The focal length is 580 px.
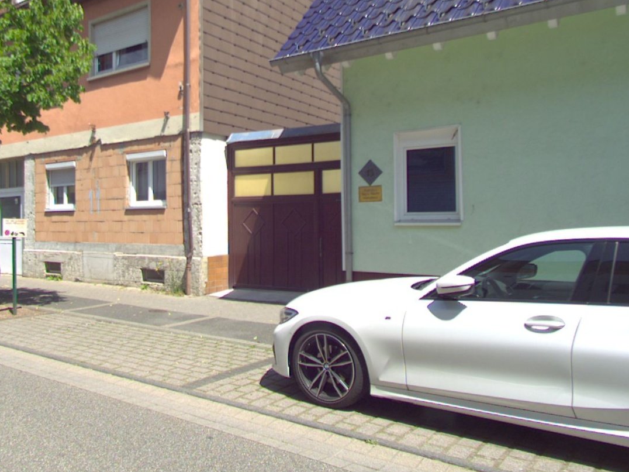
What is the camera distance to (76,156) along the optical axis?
44.3 ft

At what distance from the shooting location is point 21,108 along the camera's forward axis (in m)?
8.99

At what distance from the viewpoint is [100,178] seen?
1305 cm

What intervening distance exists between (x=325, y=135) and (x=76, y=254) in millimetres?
6748

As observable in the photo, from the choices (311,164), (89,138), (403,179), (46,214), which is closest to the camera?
(403,179)

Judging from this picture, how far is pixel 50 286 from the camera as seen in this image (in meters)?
12.6

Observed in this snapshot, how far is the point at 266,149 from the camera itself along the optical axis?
468 inches

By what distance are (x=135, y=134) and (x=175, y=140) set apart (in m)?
1.19

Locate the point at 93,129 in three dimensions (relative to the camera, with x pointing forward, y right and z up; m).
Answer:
(13.10, -5.21, 2.45)

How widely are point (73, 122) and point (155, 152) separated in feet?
9.86

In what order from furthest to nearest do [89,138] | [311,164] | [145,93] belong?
[89,138] → [145,93] → [311,164]

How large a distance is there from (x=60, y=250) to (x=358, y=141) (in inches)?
329

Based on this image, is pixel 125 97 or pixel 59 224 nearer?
pixel 125 97

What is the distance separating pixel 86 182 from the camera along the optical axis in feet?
43.7

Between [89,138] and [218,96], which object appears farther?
[89,138]

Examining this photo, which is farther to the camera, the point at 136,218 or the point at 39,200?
the point at 39,200

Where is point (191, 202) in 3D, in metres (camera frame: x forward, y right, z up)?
(11.63, -2.50, 0.65)

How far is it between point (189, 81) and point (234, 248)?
353 centimetres

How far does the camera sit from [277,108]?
1399cm

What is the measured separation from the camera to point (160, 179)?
499 inches

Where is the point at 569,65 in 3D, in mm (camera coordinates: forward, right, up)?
(8260, 3283, 2188)

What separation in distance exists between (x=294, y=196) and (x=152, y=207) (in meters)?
3.16

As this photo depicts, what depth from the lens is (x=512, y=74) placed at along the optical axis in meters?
8.59
